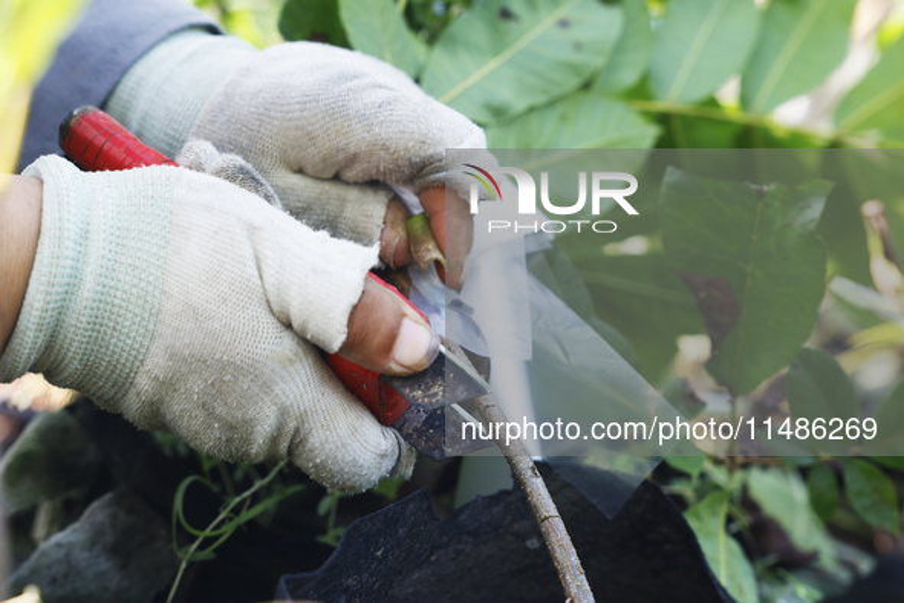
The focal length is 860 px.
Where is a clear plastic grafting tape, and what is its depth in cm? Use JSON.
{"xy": [540, 322], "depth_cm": 33.9}
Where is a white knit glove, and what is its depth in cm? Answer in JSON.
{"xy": [299, 123], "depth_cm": 34.3}
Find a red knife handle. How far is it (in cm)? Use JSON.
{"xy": [127, 155], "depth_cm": 30.6}
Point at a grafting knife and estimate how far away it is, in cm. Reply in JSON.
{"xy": [381, 394], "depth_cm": 30.4}
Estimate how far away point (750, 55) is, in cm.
45.0
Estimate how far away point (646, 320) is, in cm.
47.1
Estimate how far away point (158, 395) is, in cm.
29.2
